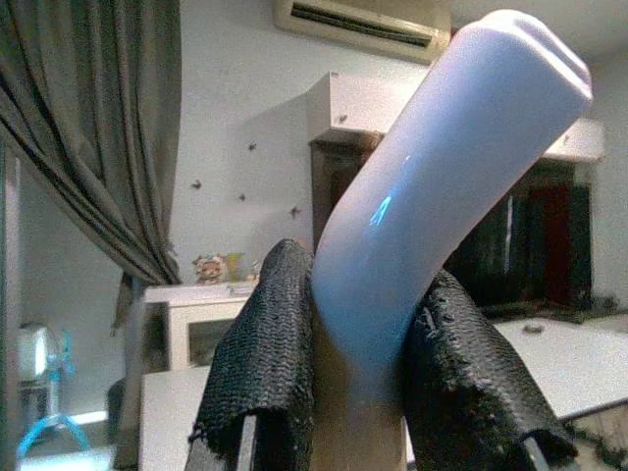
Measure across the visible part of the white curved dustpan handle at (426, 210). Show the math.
Physical size ~ 6.6 cm
Opposite edges: (337, 347), (546, 28)
Apparent size = sqrt((546 - 337)**2 + (347 - 28)**2) = 381 px
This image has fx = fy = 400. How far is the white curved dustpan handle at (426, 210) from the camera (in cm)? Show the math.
Depth = focal length * physical size / apparent size = 400 * 6.6 / 381 = 6.9 cm
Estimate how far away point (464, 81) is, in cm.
6.6
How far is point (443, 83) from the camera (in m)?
0.068
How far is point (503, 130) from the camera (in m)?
0.065
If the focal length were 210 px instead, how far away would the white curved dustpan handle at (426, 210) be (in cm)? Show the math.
Depth = focal length * physical size / apparent size = 210 * 6.6 / 381 = 3.6 cm
